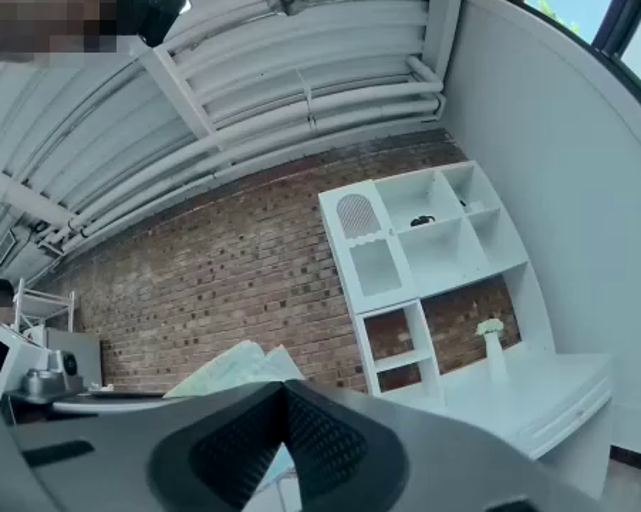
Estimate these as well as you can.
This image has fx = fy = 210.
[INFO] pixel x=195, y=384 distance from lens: 0.12 m
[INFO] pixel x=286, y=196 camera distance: 1.56 m
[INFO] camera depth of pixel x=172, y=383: 1.12 m
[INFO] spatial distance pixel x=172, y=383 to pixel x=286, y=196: 1.59 m
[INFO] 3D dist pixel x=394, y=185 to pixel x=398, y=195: 0.10 m
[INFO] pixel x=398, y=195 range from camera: 1.29 m
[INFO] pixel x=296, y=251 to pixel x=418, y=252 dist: 0.76 m
